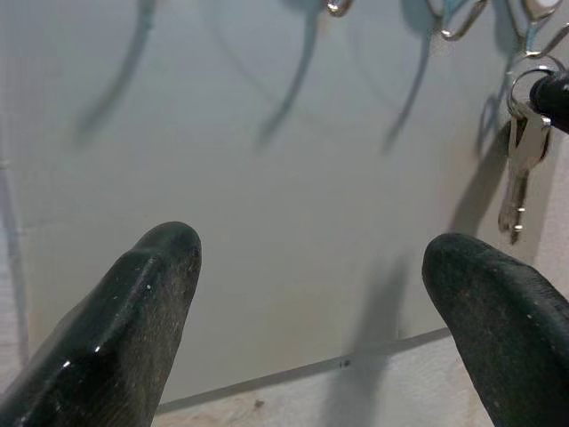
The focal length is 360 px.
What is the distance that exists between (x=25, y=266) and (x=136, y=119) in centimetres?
6.2

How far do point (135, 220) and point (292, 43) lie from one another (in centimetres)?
8.8

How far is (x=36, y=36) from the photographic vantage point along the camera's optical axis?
10.5cm

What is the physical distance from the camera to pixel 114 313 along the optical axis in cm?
6.0

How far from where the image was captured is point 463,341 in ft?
0.272

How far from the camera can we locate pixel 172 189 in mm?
132

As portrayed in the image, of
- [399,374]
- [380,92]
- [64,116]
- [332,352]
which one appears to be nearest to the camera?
[64,116]

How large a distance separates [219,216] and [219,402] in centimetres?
9.2

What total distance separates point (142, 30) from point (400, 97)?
10.9 centimetres

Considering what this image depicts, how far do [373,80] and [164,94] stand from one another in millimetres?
87

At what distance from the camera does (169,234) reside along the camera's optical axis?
8.8cm

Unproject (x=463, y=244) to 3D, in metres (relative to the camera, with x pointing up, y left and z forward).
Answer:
(-0.008, -0.042, 0.088)

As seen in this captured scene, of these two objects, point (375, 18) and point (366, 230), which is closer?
point (375, 18)

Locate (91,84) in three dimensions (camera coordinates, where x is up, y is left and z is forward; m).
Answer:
(0.040, 0.063, 0.114)

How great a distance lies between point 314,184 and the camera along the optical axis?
0.513 ft

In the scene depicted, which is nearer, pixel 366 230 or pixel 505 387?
pixel 505 387

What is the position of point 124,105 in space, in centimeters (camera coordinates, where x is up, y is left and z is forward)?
(3.5, 5.5, 11.9)

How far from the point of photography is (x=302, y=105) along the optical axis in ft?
0.479

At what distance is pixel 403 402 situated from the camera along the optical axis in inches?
9.01

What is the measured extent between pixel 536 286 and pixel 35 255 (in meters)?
0.142

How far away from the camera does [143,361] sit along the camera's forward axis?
6.5 cm

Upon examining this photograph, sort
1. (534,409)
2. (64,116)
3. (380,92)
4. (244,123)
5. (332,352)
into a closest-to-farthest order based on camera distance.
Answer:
(534,409) < (64,116) < (244,123) < (380,92) < (332,352)

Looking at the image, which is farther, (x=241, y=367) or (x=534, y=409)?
(x=241, y=367)
